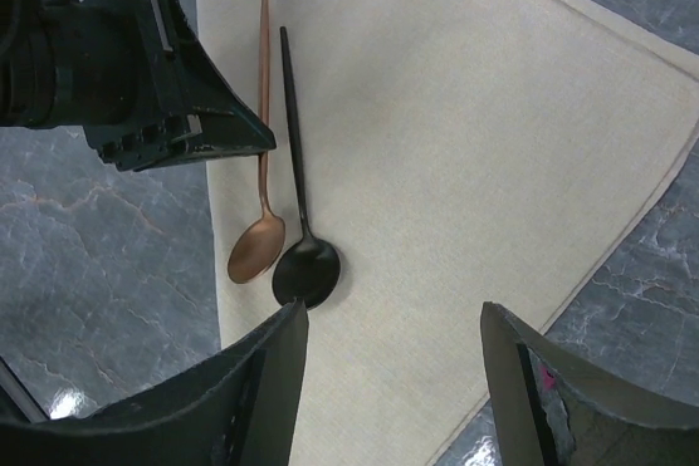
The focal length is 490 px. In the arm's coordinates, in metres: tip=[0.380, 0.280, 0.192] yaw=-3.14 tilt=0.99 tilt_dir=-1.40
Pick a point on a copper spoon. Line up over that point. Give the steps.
Copper spoon: at (258, 248)
Spot straight below the gripper: (461, 307)
Error right in the image ≈ -0.130 m
Error up in the image ≈ 0.039 m
Image right, in the arm's axes = (cos(yaw), sin(yaw)) = (cos(-3.14), sin(-3.14)) = (-1.000, -0.002)
Image up, in the arm's axes = (-sin(yaw), cos(yaw)) = (0.002, -1.000)
Move = error right · image right + error up · image up = -0.130 · (-1.000, -0.002) + 0.039 · (0.002, -1.000) = (0.130, -0.039) m
Target = tip + move = (0.380, 0.280) + (0.130, -0.039) = (0.510, 0.241) m
Length of the move = √(0.130² + (-0.039)²) = 0.136 m
Lined up before the move (within 0.02 m)? 0.136 ≥ 0.02, so no
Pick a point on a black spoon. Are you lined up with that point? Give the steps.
Black spoon: at (308, 269)
Spot straight below the gripper: (461, 307)
Error right in the image ≈ -0.098 m
Error up in the image ≈ 0.025 m
Image right, in the arm's axes = (cos(yaw), sin(yaw)) = (cos(-3.14), sin(-3.14)) = (-1.000, -0.002)
Image up, in the arm's axes = (-sin(yaw), cos(yaw)) = (0.002, -1.000)
Move = error right · image right + error up · image up = -0.098 · (-1.000, -0.002) + 0.025 · (0.002, -1.000) = (0.098, -0.025) m
Target = tip + move = (0.380, 0.280) + (0.098, -0.025) = (0.478, 0.255) m
Length of the move = √(0.098² + (-0.025)²) = 0.101 m
Lined up (within 0.02 m)? 0.101 ≥ 0.02, so no
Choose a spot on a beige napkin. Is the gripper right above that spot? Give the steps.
Beige napkin: at (495, 127)
Spot straight below the gripper: (461, 307)
Error right in the image ≈ 0.025 m
Error up in the image ≈ 0.115 m
Image right, in the arm's axes = (cos(yaw), sin(yaw)) = (cos(-3.14), sin(-3.14)) = (-1.000, -0.002)
Image up, in the arm's axes = (-sin(yaw), cos(yaw)) = (0.002, -1.000)
Move = error right · image right + error up · image up = 0.025 · (-1.000, -0.002) + 0.115 · (0.002, -1.000) = (-0.025, -0.115) m
Target = tip + move = (0.380, 0.280) + (-0.025, -0.115) = (0.355, 0.165) m
Length of the move = √((-0.025)² + (-0.115)²) = 0.118 m
Lined up (within 0.02 m)? 0.118 ≥ 0.02, so no
